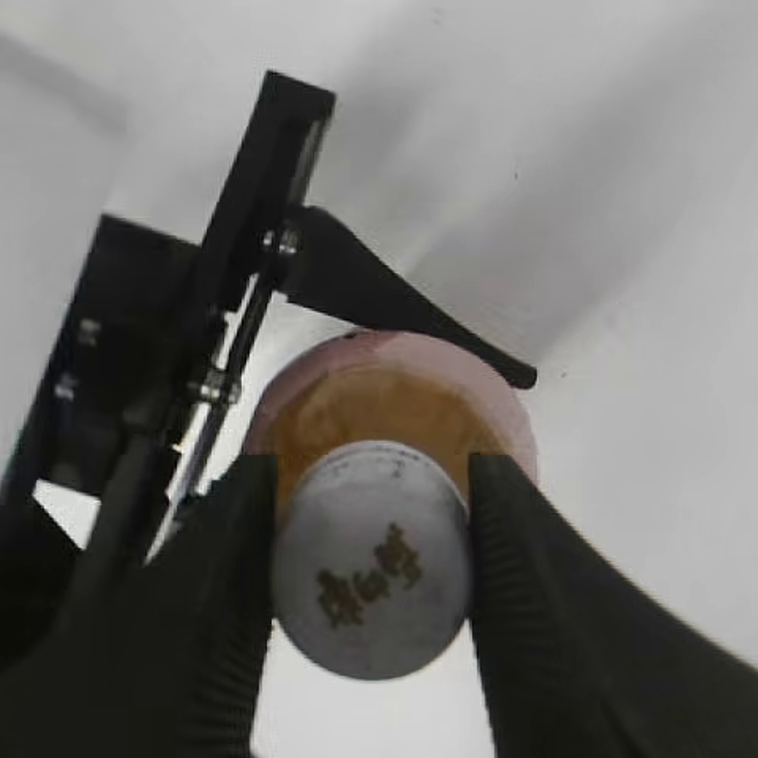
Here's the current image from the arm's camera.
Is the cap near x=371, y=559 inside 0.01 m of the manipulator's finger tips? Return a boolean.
false
